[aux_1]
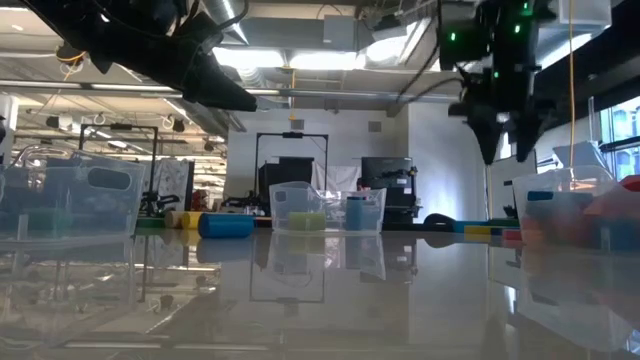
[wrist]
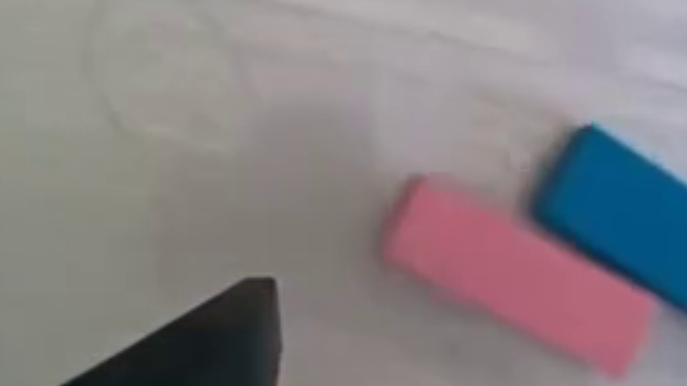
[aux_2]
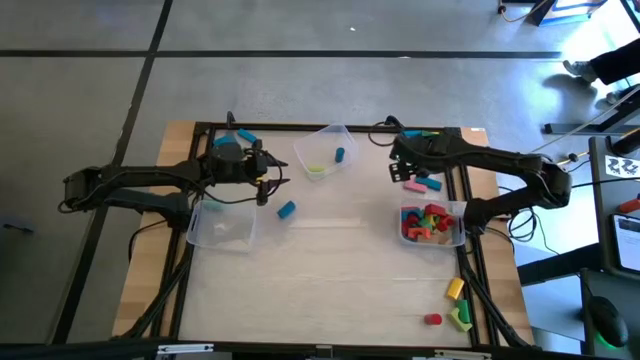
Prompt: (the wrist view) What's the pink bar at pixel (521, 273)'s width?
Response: The physical width of the pink bar at pixel (521, 273) comes out to 2.6 cm.

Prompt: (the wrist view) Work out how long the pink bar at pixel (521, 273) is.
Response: At full length, the pink bar at pixel (521, 273) measures close to 7.8 cm.

